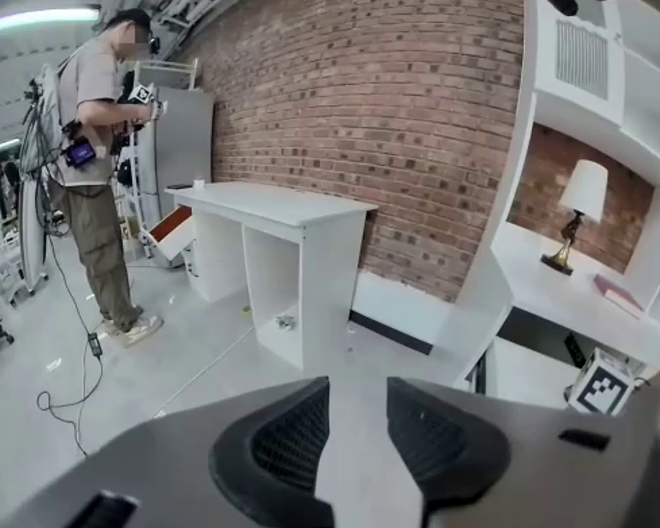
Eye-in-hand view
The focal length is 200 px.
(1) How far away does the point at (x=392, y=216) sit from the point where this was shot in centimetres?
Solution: The point at (x=392, y=216) sits about 101.2 cm away.
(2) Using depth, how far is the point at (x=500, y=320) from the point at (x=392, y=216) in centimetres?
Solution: Roughly 79.9 cm in a straight line.
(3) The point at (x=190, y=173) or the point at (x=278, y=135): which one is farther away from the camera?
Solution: Probably the point at (x=190, y=173).
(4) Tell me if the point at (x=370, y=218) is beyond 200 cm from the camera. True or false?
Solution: False.
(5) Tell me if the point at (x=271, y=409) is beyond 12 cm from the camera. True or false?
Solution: False.
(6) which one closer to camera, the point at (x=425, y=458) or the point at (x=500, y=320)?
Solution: I'd say the point at (x=425, y=458).
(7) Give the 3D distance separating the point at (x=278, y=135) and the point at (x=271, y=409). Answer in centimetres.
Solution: About 152.9 cm apart.
